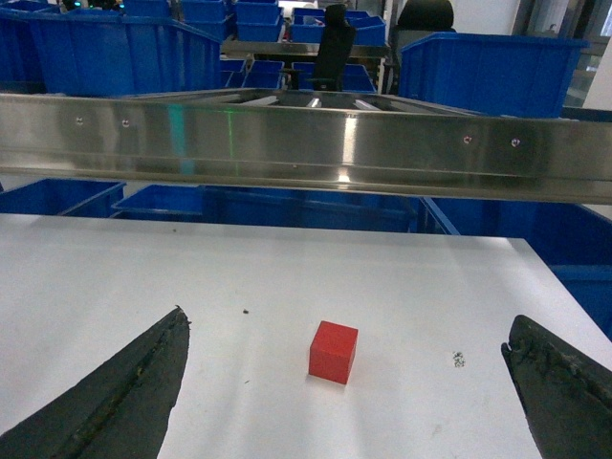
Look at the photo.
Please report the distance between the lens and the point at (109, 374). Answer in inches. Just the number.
2.9
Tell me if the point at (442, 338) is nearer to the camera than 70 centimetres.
Yes.
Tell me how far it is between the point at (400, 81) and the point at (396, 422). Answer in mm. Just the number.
1155
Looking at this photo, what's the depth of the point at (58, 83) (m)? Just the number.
0.928
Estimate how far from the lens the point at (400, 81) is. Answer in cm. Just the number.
123.5
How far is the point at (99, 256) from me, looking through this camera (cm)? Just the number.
48.7
